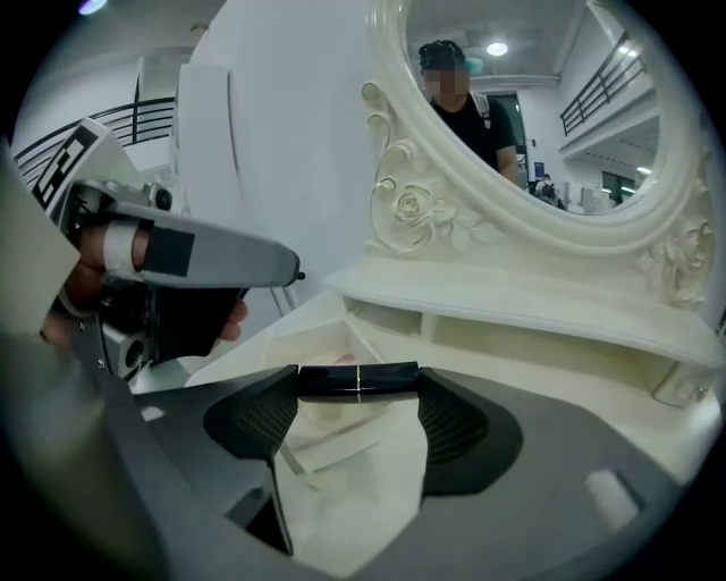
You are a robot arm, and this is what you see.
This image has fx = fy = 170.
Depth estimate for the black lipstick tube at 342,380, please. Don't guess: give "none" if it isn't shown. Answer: The black lipstick tube at 342,380 sits about 84 millimeters away.
